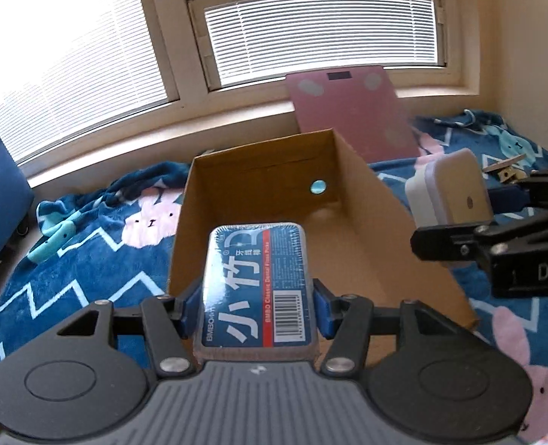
What's the depth to the night light located at (451, 192)? (in cm) Digits only.
Answer: 13.4
The open cardboard box located at (364, 210) — depth? (in cm) Digits only.
Answer: 34.8
camera to the turquoise toy located at (52, 241) distance pls
(in cm) Digits only.
Answer: 47.5
Which is nearer to the camera, would you say: the blue dental floss pick box located at (256, 282) or the blue blanket located at (88, 271)?
Answer: blue dental floss pick box
camera-to-surface at (356, 53) minus camera-to-surface at (159, 232)? (in cm) Digits only.
Answer: 13.8
